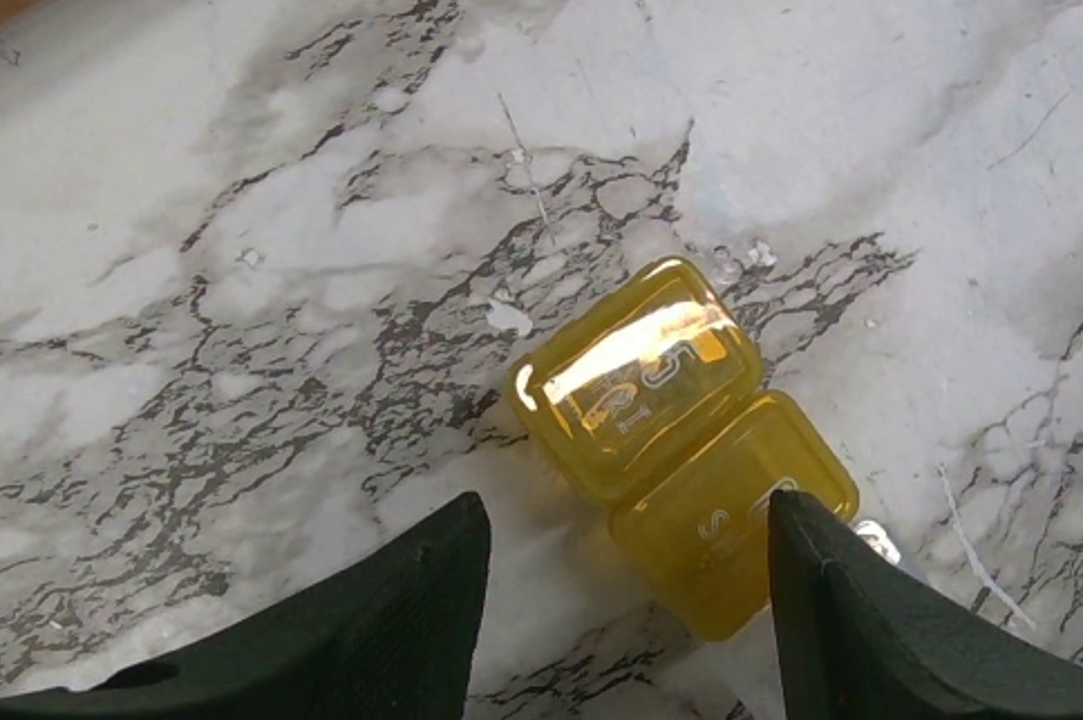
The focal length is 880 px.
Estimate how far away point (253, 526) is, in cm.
14.8
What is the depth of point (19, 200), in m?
0.143
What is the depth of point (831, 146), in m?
0.195
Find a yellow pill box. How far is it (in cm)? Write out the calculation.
Position in the image: (641, 401)
Edges: (611, 508), (757, 394)
Size in pixels = sqrt((757 - 611)^2 + (508 - 394)^2) = 185 px
Real size ≈ 3.3 cm
Depth = focal length * real size / size in pixels = 880 * 3.3 / 185 = 15.7 cm
